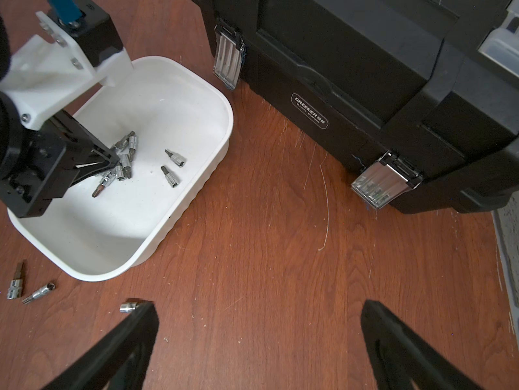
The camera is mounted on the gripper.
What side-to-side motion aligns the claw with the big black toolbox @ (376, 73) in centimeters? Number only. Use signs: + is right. 9.7
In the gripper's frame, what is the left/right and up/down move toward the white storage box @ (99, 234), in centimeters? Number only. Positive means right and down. (-21.0, 8.3)
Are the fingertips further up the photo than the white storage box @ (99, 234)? no
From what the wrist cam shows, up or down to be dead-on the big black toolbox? up
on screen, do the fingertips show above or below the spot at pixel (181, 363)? above
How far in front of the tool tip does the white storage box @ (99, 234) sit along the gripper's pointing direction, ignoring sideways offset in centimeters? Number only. 16.4
